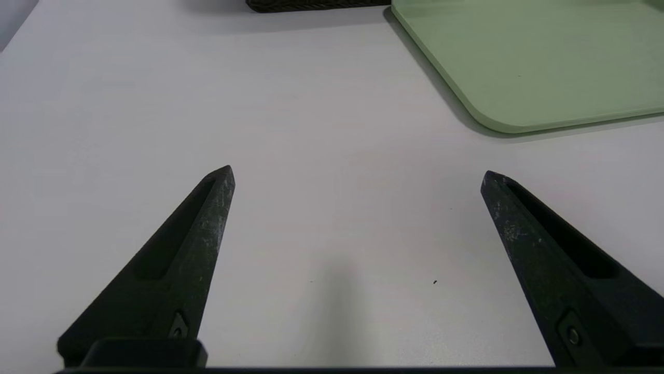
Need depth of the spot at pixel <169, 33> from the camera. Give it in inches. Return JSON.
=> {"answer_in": 14.8}
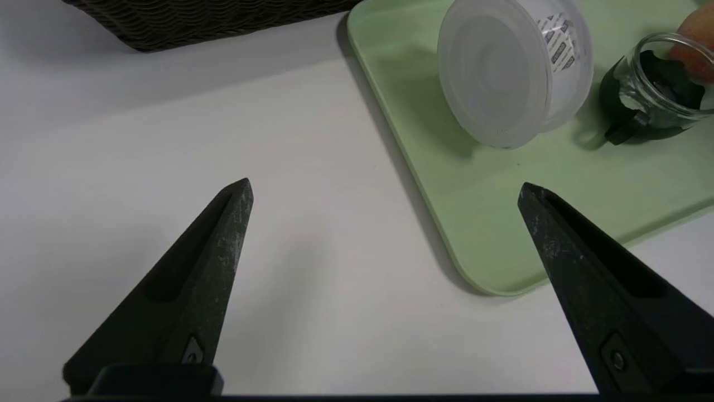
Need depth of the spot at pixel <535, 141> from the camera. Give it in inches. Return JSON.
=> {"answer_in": 11.4}
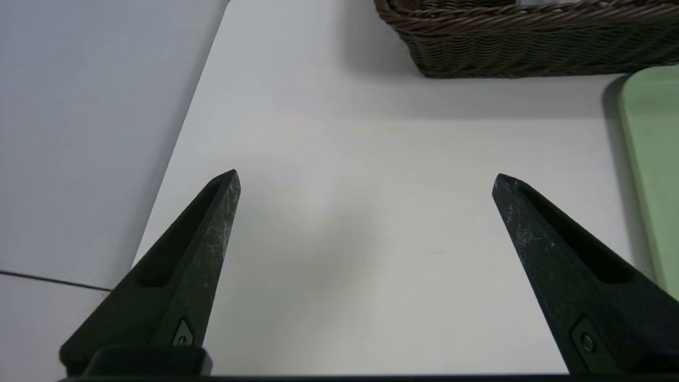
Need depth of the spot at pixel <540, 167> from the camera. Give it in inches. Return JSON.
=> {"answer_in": 11.4}
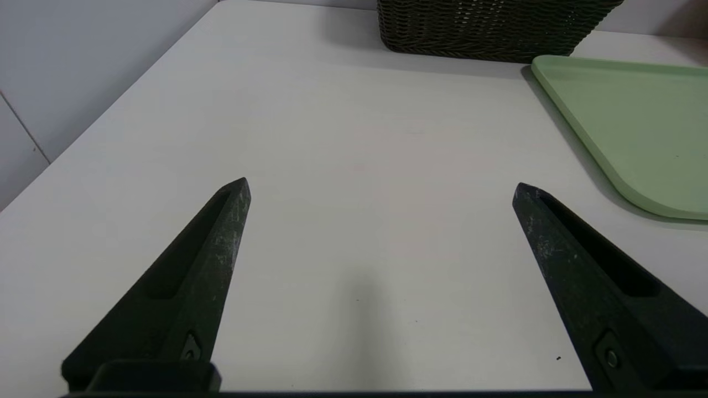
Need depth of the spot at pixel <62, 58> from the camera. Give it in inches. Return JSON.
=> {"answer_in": 10.9}
